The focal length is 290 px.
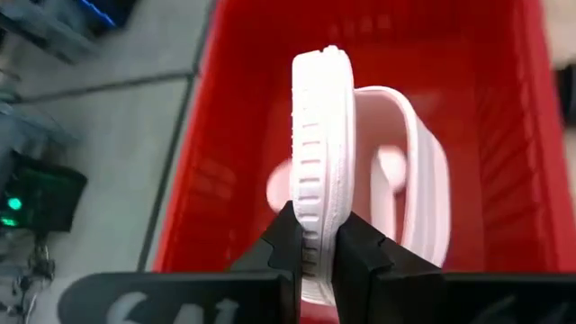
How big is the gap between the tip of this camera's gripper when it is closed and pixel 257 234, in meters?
0.457

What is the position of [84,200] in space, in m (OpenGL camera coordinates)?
(-1.595, -0.275, -2.237)

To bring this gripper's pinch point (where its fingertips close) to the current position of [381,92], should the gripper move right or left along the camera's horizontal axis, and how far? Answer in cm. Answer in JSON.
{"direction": "right", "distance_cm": 2.9}

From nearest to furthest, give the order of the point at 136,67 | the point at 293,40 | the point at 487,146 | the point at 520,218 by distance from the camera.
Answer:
1. the point at 520,218
2. the point at 487,146
3. the point at 293,40
4. the point at 136,67

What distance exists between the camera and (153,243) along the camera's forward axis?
71.33 inches

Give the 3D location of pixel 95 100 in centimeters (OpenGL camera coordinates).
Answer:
(-176.7, 58.7, -262.9)

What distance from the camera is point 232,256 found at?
0.492 metres

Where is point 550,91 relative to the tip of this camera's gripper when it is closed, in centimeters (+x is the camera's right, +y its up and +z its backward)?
(24.4, 9.1, -17.1)

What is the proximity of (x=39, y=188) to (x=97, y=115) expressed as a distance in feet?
2.553

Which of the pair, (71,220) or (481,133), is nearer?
(481,133)

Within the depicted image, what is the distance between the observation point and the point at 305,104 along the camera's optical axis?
0.084 metres

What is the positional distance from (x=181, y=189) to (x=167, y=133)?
1.823 meters

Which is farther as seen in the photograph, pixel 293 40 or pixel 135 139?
pixel 135 139

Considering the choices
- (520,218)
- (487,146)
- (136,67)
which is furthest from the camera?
(136,67)

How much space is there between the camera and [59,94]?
2960 millimetres

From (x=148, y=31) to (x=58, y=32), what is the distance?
867 mm

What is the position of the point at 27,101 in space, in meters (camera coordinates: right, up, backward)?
(-2.922, 0.708, -3.209)

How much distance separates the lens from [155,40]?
2513 mm

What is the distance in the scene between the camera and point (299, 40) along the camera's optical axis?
1.922 ft

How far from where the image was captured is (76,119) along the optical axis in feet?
8.734

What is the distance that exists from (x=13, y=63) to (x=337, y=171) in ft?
17.202

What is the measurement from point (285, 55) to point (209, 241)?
0.408 meters

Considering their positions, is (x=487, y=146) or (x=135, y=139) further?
(x=135, y=139)

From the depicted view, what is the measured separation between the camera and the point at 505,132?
0.359 m

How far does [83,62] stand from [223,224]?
3.383 m

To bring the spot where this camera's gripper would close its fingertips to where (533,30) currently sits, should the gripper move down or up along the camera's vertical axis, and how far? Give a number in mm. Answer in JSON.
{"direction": "up", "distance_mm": 161}

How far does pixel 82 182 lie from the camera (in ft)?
7.472
